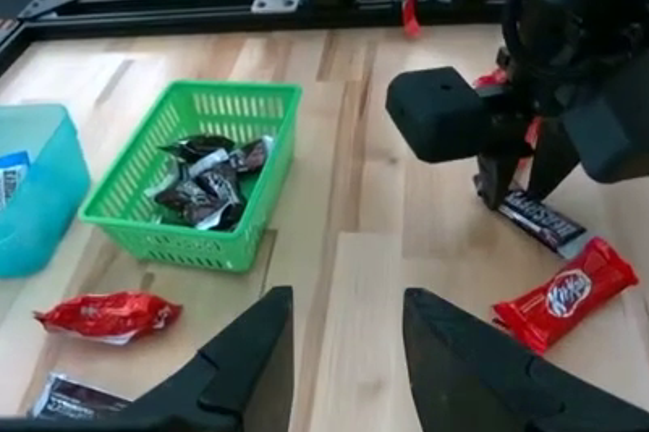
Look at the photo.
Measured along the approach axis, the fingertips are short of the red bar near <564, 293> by 169 mm.
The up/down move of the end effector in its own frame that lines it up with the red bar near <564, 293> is 87 mm down.
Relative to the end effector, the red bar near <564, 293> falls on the right.
